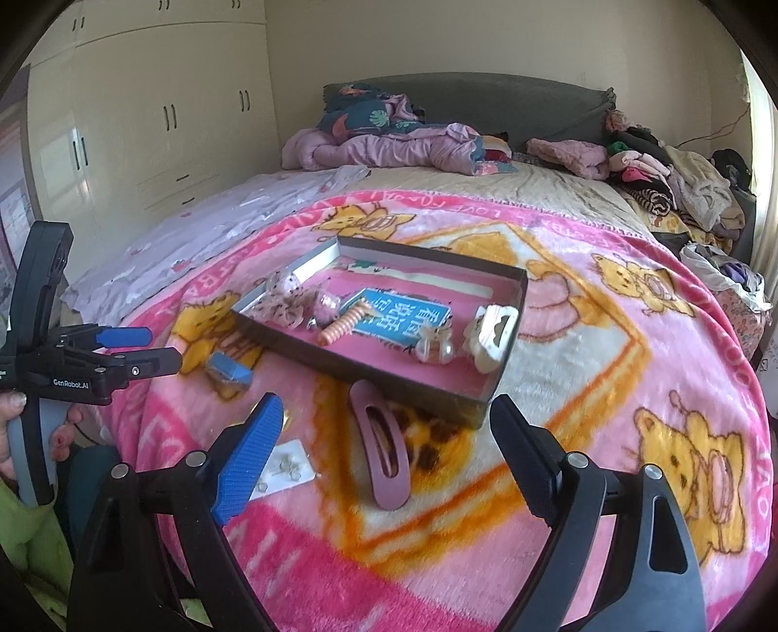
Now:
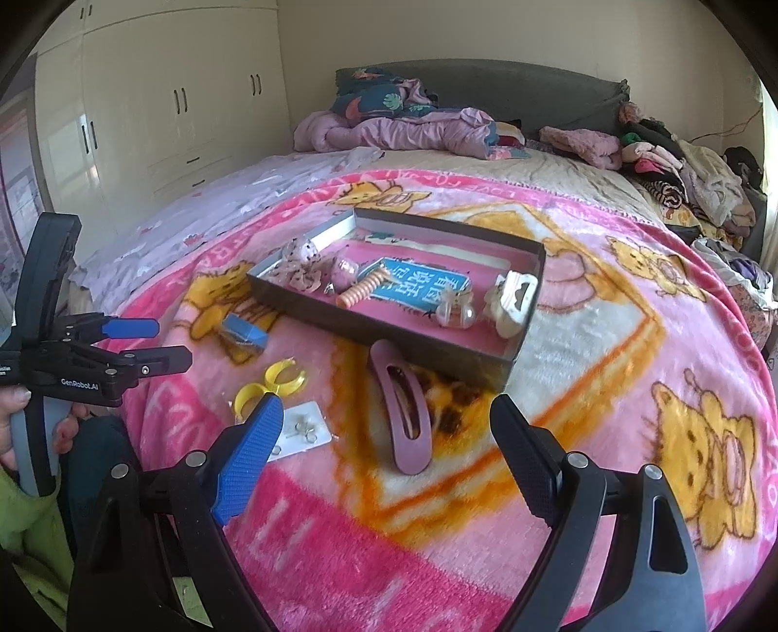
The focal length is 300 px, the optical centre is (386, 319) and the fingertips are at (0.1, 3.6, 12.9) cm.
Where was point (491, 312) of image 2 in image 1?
[470, 348]
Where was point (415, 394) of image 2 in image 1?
[393, 434]
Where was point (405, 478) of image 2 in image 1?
[385, 513]
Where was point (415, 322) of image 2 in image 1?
[394, 359]
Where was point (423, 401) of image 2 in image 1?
[401, 440]
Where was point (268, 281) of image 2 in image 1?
[251, 317]
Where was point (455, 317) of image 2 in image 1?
[434, 353]
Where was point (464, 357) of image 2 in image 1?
[441, 397]
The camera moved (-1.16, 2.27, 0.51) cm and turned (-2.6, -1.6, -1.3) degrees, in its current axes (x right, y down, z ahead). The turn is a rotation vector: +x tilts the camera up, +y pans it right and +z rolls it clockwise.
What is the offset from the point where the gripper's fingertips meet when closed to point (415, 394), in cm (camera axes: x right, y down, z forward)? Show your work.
Match in image 1: (393, 434)
Lens distortion: too large to triangulate
Depth ≈ 21.5 cm
Right of the camera = (x - centre x) · depth / focal length = (415 - 386) · 21.5 / 300 = 2.1 cm
Down from the camera = (y - centre y) · depth / focal length = (394 - 319) · 21.5 / 300 = 5.4 cm
From the fingertips = (right, down, depth) - fingertips = (2.1, 5.4, 21.5) - (0.1, 3.6, 12.9) = (2.0, 1.8, 8.6) cm
Is that point where the fingertips would close? no
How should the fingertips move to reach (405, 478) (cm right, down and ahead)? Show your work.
Match in image 1: (385, 513)
Lens distortion: too large to triangulate
Depth ≈ 18.5 cm
Right of the camera ≈ 1.3 cm
Down from the camera ≈ 10.9 cm
From the fingertips = (right, down, depth) - fingertips = (1.3, 10.9, 18.5) - (0.1, 3.6, 12.9) = (1.2, 7.3, 5.6) cm
Is that point where the fingertips would close? no
